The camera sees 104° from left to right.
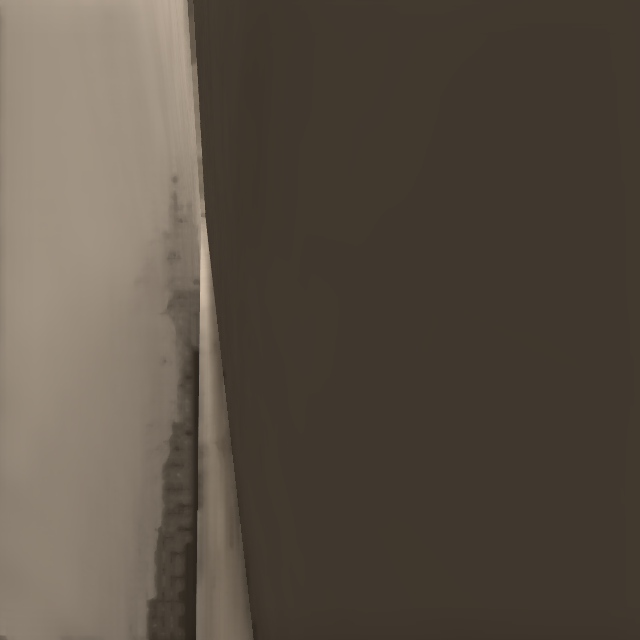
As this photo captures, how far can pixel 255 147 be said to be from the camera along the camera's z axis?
258 millimetres

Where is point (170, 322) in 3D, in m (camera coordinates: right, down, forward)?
(-0.279, 0.005, 0.459)

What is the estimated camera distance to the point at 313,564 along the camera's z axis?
162 mm

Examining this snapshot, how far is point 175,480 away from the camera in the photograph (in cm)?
41.4

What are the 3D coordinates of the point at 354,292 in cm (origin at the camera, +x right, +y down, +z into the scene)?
(1.4, -1.1, 9.9)

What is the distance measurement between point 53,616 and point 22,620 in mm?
24

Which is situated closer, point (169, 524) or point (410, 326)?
point (410, 326)

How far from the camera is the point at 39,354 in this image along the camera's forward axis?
10.4cm

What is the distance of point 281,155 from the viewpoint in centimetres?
17.7

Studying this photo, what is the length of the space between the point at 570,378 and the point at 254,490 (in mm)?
488

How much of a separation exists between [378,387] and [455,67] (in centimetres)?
8.8

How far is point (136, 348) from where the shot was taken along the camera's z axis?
0.789 ft

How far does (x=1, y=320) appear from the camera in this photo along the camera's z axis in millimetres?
86

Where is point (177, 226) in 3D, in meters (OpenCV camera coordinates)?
(-0.393, -0.258, 0.678)

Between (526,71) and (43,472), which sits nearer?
(526,71)

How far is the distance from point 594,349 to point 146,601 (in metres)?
0.37

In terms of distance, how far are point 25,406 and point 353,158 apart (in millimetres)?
158

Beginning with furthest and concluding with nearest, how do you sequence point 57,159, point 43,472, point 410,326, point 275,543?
point 275,543, point 57,159, point 43,472, point 410,326

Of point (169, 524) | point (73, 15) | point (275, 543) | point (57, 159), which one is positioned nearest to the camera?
point (57, 159)

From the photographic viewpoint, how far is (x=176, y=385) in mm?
488

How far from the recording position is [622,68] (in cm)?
3.4

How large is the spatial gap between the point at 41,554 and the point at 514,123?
20.4 centimetres

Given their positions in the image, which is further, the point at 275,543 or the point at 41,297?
the point at 275,543
